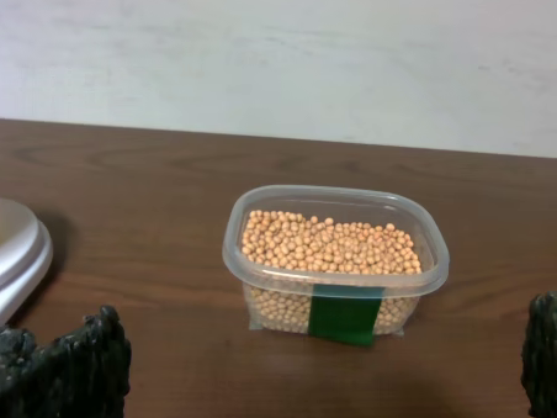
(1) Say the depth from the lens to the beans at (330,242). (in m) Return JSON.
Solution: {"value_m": 0.316}
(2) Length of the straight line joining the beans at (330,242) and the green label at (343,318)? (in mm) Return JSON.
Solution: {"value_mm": 64}
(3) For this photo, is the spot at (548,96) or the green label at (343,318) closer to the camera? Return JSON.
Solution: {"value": "green label at (343,318)"}
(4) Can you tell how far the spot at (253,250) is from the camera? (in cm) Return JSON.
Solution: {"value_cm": 29.0}
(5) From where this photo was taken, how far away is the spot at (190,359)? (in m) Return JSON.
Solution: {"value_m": 0.285}
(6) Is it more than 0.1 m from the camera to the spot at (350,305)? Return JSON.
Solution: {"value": true}
